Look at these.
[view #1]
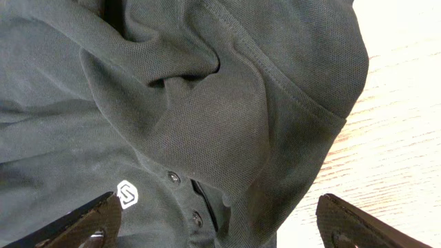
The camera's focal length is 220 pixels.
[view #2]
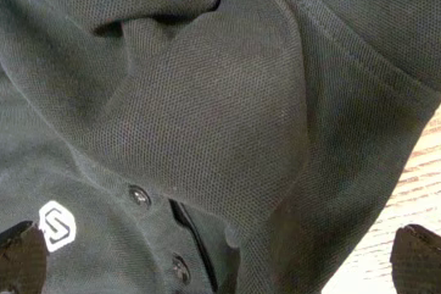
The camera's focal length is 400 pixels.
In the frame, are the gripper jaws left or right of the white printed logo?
right
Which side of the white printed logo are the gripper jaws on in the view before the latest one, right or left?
right
